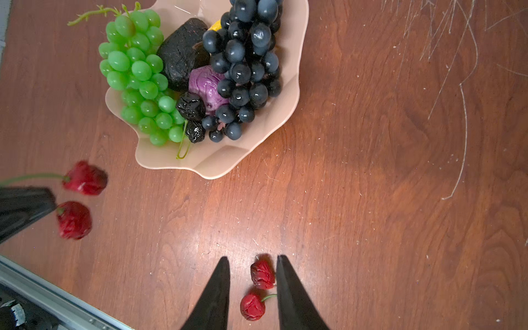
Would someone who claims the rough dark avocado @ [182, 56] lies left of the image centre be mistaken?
no
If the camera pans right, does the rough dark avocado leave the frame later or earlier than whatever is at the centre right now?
earlier
